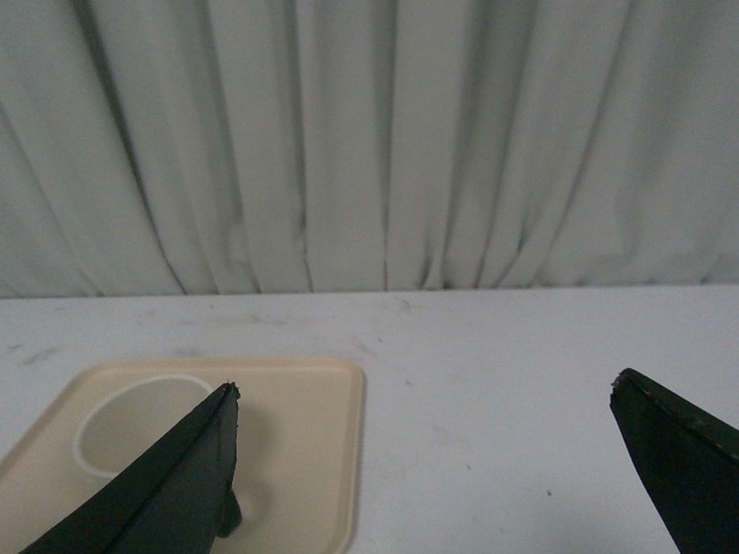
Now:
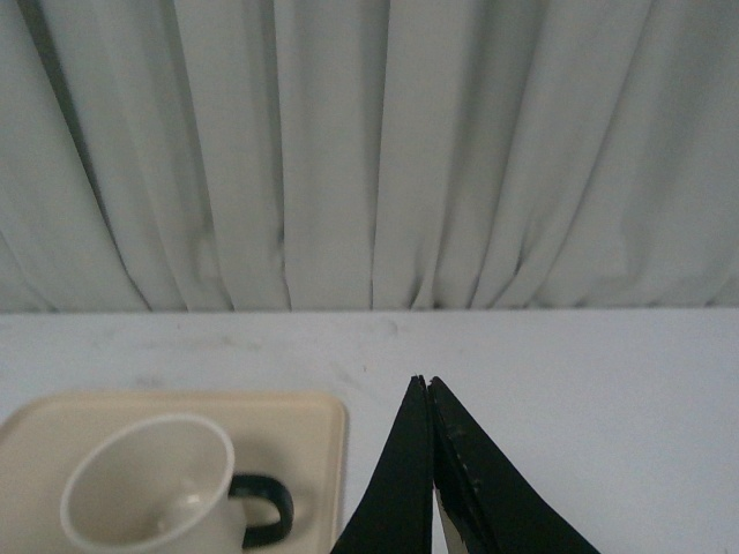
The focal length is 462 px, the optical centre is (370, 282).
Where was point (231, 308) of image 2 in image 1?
[258, 290]
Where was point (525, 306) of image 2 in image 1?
[529, 285]
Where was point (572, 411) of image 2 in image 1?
[567, 374]
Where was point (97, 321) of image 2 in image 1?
[139, 303]
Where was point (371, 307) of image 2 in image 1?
[385, 288]
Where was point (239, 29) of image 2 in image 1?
[266, 39]
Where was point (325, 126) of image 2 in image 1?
[341, 122]
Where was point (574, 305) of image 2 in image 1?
[575, 284]
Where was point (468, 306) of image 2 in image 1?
[475, 285]
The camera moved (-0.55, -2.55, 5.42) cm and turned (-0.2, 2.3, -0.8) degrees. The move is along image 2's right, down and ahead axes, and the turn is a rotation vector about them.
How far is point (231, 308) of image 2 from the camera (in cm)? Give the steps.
Match in image 1: (258, 290)
Lens distortion: small
With the camera's turn undone = (258, 290) rotated by (0.2, -2.3, 0.8) degrees = (238, 287)
Shift in y = 287 - 308 = -21 px
Pixels from centre = 287 - 282 = 5 px
Depth = (focal length * move down - pixels from centre * move ahead) / shift = (462 * (-2.55) - 5 * 5.42) / (-21) = (-1178.1 - 27.1) / (-21) = -1205.2 / (-21) = 57.4 cm
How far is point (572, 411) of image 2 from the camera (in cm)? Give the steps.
Match in image 1: (567, 374)
Lens distortion: small
With the camera's turn undone = (567, 374) rotated by (0.2, -2.3, 0.8) degrees = (544, 373)
Shift in y = 373 - 411 = -38 px
Pixels from centre = 373 - 282 = 91 px
Depth = (focal length * move down - pixels from centre * move ahead) / shift = (462 * (-2.55) - 91 * 5.42) / (-38) = (-1178.1 - 493.22) / (-38) = -1671.32 / (-38) = 44.0 cm
